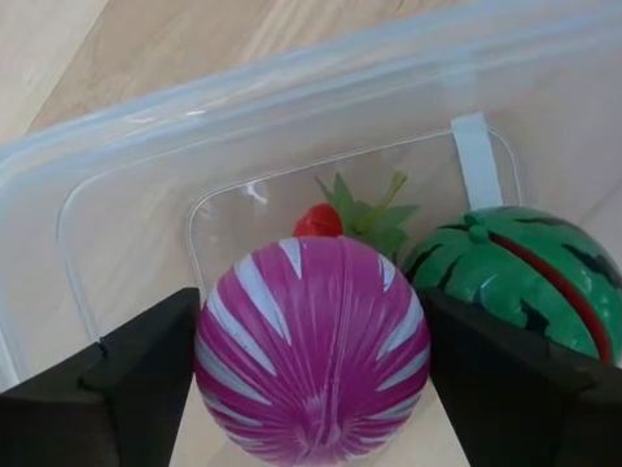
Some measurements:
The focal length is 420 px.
Please report the distance between the lens and the spot at column 121, row 158. No need to be exact. Answer in a sentence.
The range from the camera to the spot at column 121, row 158 is 0.15 m.
Give the depth of the tupperware @ column 25, row 222 relative to the camera. No need to be exact. Answer in a sentence.
The distance between the lens and the tupperware @ column 25, row 222 is 0.16 m.
Quick one: the spot at column 512, row 256 or the spot at column 110, row 129, which is farther out from the camera? Answer in a sentence.
Depth comparison of the spot at column 110, row 129 and the spot at column 512, row 256: the farther is the spot at column 110, row 129.
Can you tell me whether the spot at column 60, row 109 or the green striped melon @ column 522, row 280 is closer to the camera? Answer in a sentence.
In the comparison between the spot at column 60, row 109 and the green striped melon @ column 522, row 280, the closer to the camera is the green striped melon @ column 522, row 280.
Checking: how far is the tupperware @ column 25, row 222 from the green striped melon @ column 522, row 280? No need to be exact. Answer in a sentence.
Between the tupperware @ column 25, row 222 and the green striped melon @ column 522, row 280, the distance is 0.18 m.
Camera distance of the spot at column 80, row 144? No need to be exact. Answer in a sentence.
The spot at column 80, row 144 is at a depth of 0.15 m.
Do you think the spot at column 579, row 155 or the spot at column 193, row 302 is closer to the camera? Answer in a sentence.
Between the spot at column 579, row 155 and the spot at column 193, row 302, the one more in the foreground is the spot at column 193, row 302.
how far away is the spot at column 121, row 158 from the spot at column 193, row 302
No need to be exact. Answer in a sentence.
The segment joining the spot at column 193, row 302 and the spot at column 121, row 158 has a length of 0.09 m.
